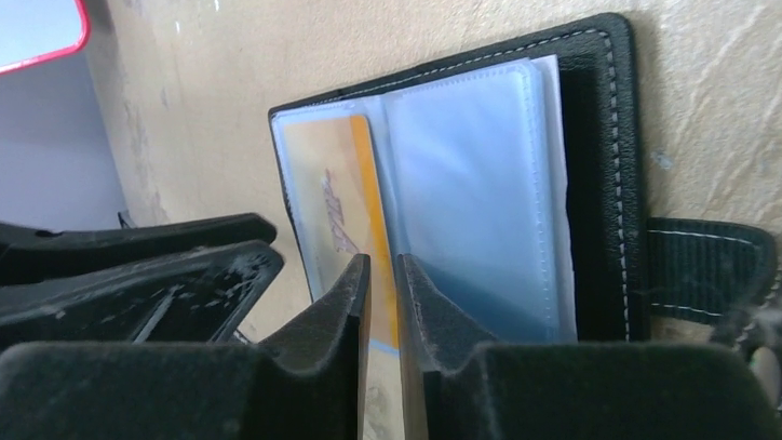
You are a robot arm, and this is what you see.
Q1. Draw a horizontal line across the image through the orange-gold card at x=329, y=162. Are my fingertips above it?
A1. No.

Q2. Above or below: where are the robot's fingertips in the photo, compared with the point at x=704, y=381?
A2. Above.

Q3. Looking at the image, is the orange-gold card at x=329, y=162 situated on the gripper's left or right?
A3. Left.

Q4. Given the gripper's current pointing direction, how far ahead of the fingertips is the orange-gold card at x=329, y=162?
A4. About 39 mm.

